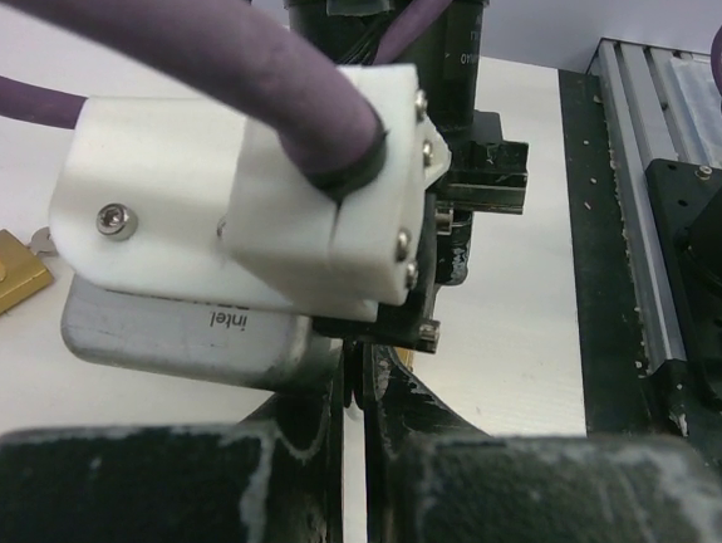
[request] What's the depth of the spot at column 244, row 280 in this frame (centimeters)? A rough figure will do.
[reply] 8 cm
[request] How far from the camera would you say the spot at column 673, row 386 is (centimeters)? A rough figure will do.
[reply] 24 cm
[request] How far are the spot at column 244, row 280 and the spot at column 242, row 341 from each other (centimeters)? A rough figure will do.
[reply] 1 cm
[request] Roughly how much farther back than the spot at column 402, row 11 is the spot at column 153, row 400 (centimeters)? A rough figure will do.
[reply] 10 cm
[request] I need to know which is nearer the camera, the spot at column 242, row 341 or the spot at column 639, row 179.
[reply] the spot at column 242, row 341
